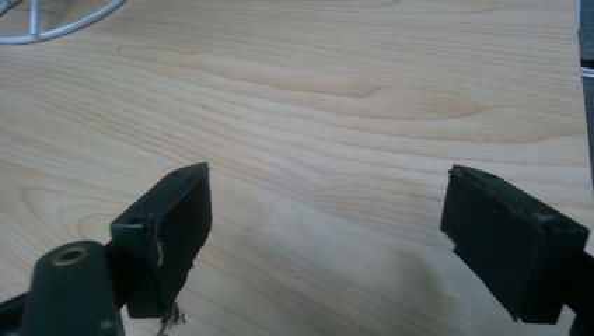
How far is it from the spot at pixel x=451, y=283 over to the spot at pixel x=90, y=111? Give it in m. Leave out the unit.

0.217

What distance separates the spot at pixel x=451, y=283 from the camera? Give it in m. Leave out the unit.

0.106

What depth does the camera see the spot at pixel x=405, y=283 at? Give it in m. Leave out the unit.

0.108

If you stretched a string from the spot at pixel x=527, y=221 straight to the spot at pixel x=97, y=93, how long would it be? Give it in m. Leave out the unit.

0.236

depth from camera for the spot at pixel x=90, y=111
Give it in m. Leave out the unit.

0.191

